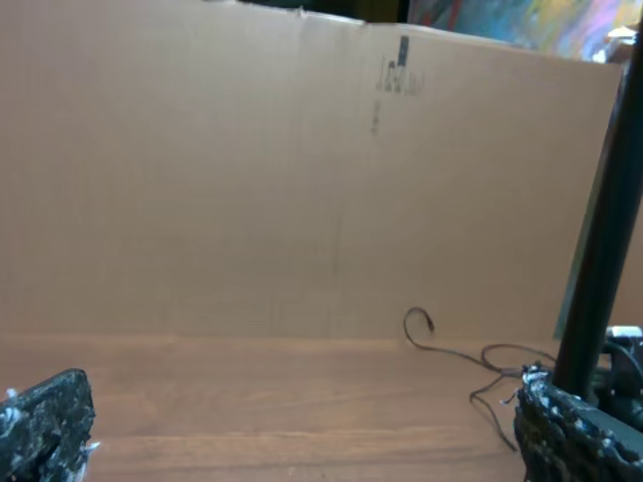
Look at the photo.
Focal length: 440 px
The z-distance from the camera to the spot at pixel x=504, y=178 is one thousand one hundred twenty-three millimetres.
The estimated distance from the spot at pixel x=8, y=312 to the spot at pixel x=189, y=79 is six hundred fifty-one millimetres.
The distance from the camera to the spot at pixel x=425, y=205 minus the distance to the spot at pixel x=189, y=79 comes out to one hundred seventy-three millimetres.
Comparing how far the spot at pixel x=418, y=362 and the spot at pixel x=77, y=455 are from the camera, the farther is the spot at pixel x=418, y=362.
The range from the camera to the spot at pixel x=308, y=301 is one thousand eighty-four millimetres.
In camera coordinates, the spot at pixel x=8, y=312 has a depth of nine hundred thirty-eight millimetres.
